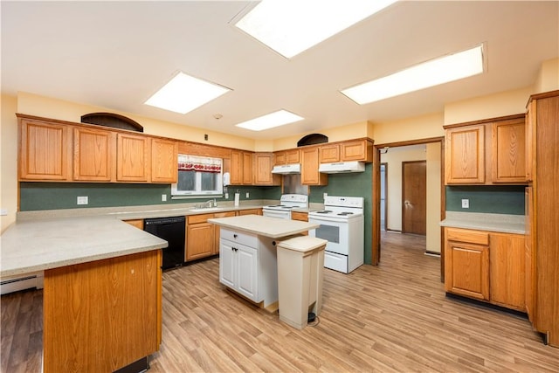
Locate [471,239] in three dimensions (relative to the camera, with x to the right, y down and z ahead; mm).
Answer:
(2257, 627, 2629)

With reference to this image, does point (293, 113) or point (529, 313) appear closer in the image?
point (529, 313)

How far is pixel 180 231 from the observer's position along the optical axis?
3.76m

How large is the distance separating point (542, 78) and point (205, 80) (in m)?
3.33

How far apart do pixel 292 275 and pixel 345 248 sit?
1.70 m

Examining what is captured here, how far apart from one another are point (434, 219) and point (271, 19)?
15.3 feet

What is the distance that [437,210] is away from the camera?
441cm

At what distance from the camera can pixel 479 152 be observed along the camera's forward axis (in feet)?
9.11

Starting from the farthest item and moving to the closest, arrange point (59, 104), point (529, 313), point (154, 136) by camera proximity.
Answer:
point (154, 136), point (59, 104), point (529, 313)

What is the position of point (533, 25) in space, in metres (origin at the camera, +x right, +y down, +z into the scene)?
(1.86, -1.18, 1.64)

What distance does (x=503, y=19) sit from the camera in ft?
5.18

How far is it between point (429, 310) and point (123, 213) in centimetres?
444

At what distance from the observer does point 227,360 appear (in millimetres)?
1776

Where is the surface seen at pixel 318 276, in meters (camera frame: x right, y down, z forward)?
(0.42, 0.96, 2.39)

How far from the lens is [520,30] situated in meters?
1.68

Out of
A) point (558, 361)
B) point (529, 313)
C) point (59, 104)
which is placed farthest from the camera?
point (59, 104)

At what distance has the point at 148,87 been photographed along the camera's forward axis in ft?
8.77

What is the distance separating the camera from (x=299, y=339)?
203 cm

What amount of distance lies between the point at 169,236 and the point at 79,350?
2.26 m

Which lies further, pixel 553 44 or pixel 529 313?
pixel 529 313

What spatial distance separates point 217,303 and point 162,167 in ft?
8.35

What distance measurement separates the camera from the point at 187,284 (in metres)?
3.14

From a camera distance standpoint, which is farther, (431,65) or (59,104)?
(59,104)
